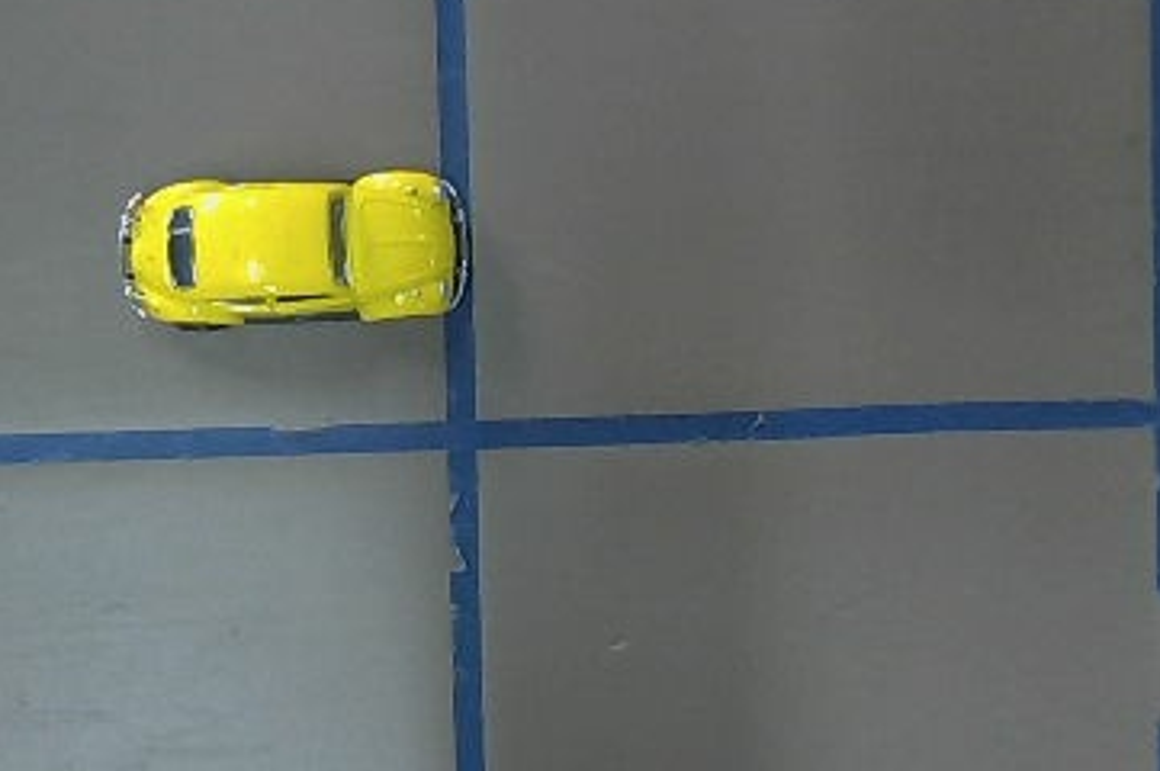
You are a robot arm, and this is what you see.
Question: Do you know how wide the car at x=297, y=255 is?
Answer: Roughly 4 cm

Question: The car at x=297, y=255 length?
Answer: Roughly 11 cm

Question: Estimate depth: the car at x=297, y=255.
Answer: Roughly 46 cm

